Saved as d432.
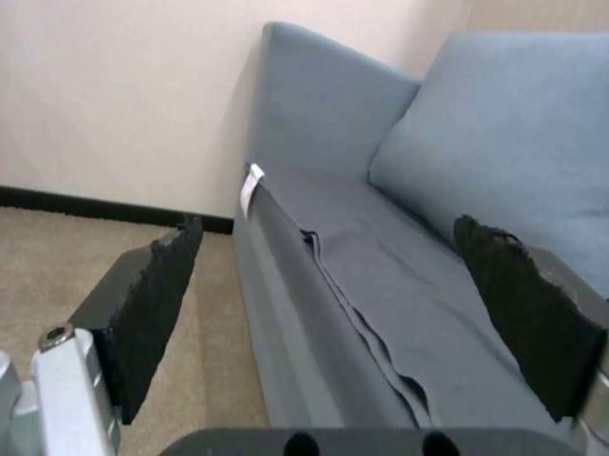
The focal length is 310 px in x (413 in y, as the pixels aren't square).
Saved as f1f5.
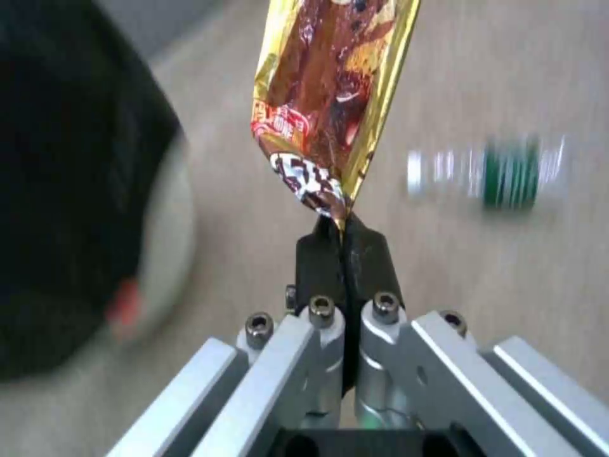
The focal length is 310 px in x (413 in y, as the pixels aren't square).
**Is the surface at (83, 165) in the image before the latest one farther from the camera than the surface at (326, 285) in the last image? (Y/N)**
Y

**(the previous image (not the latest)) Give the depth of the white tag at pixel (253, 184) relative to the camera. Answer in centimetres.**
73.0 cm

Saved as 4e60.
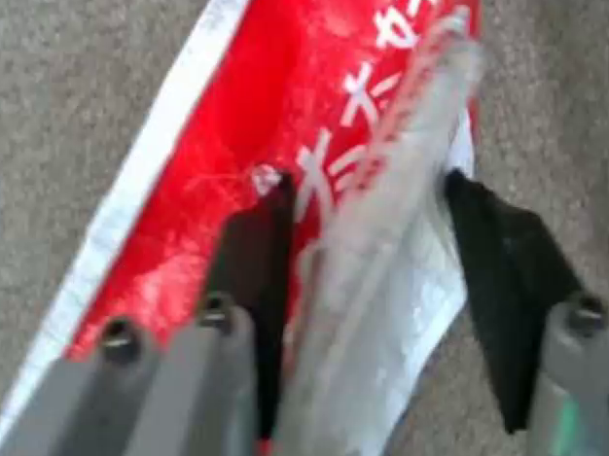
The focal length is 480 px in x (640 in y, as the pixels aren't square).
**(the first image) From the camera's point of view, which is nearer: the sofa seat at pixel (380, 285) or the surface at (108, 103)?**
the sofa seat at pixel (380, 285)

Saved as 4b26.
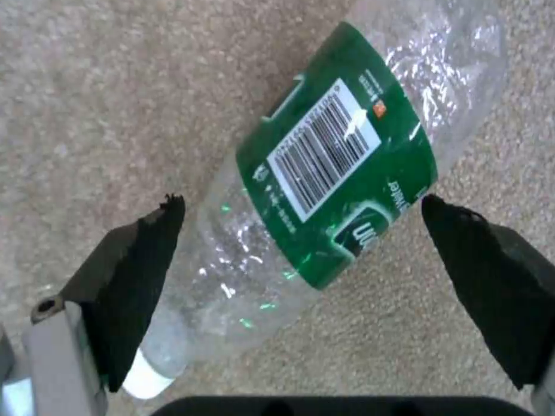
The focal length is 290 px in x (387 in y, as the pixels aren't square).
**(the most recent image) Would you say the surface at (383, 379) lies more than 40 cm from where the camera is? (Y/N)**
N

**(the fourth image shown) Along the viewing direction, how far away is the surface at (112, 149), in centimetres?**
14.3 cm

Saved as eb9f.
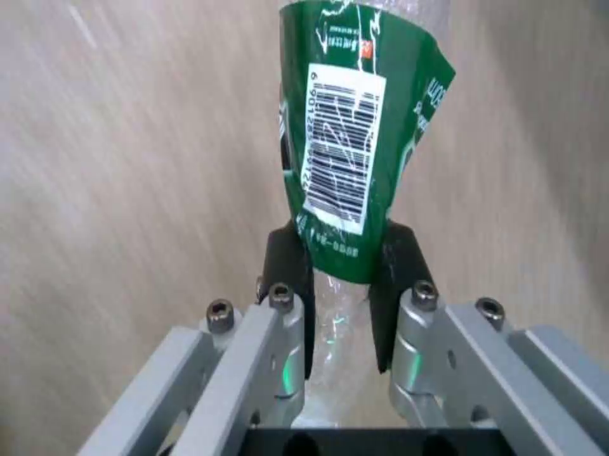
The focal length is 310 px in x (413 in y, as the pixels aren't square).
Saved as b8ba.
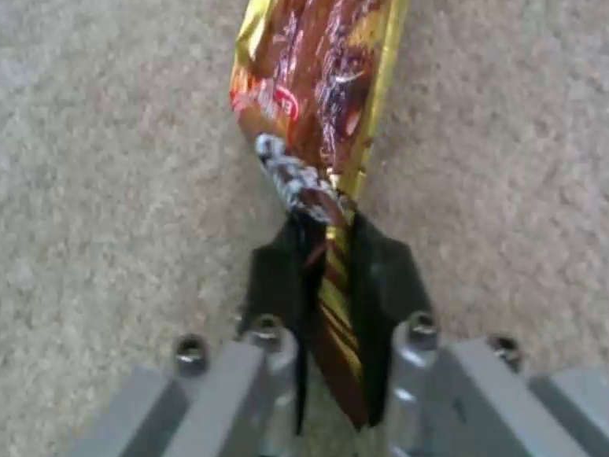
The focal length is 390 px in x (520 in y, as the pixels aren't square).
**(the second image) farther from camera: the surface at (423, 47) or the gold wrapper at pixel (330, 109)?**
the surface at (423, 47)

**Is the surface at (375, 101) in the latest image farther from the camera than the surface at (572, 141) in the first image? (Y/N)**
N

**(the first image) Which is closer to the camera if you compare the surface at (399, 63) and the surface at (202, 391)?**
the surface at (202, 391)

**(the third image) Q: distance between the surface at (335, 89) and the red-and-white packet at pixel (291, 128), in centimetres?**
1.5 cm

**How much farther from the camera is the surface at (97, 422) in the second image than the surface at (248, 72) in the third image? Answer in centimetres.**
20.4 cm

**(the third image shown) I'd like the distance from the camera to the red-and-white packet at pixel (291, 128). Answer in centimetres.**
13.9 cm

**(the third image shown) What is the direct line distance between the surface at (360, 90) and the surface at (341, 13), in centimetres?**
1.8 cm

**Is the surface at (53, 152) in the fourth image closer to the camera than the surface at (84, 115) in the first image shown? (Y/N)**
Y

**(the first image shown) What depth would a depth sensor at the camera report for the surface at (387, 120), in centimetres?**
100.8 cm

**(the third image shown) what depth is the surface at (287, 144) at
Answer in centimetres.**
13.9 cm

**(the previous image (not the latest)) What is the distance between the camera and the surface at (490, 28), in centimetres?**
33.8 cm

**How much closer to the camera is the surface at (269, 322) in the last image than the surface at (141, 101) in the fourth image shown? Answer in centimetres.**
5.8 cm

